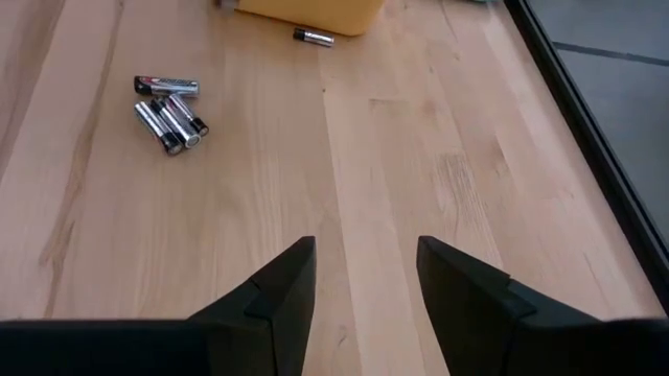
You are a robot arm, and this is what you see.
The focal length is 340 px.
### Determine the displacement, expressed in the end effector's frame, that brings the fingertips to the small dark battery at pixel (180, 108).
left 0.137 m, up 0.022 m and forward 0.184 m

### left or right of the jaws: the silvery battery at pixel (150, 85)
left

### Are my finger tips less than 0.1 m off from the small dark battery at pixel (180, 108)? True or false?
false

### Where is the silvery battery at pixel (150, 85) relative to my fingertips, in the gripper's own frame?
left 0.165 m, up 0.040 m and forward 0.195 m

